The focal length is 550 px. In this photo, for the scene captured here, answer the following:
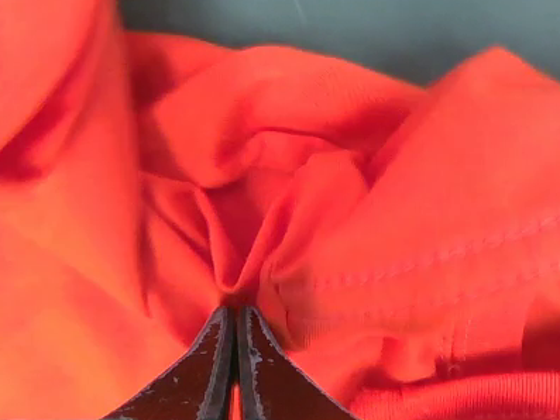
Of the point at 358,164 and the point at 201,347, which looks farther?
the point at 358,164

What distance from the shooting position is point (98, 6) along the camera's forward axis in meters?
0.128

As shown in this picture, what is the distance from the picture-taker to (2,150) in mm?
131

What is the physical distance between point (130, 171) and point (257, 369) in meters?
0.066

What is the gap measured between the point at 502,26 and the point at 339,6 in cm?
4.3

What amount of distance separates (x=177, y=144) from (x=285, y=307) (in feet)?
0.169

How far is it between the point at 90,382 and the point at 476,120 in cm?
13.5

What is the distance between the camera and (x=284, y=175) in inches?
6.00

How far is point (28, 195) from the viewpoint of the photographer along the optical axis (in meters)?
0.132

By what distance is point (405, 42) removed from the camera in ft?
0.487

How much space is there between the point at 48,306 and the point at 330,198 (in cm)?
9.2

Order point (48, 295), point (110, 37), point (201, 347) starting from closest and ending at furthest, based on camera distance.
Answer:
point (201, 347), point (110, 37), point (48, 295)

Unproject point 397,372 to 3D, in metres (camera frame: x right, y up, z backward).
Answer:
(0.034, -0.048, -0.162)

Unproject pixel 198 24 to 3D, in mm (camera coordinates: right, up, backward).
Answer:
(-22, 48, -147)

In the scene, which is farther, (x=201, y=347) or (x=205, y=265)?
(x=205, y=265)

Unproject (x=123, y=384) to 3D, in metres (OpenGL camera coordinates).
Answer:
(-0.049, -0.055, -0.168)

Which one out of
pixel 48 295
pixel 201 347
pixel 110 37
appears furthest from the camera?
pixel 48 295

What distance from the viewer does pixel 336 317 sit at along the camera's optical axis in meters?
0.137

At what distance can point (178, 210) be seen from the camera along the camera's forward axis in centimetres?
14.9

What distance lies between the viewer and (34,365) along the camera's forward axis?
0.548ft

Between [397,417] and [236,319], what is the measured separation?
6.6 centimetres

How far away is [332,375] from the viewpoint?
0.159m

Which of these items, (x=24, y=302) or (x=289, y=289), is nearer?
(x=289, y=289)
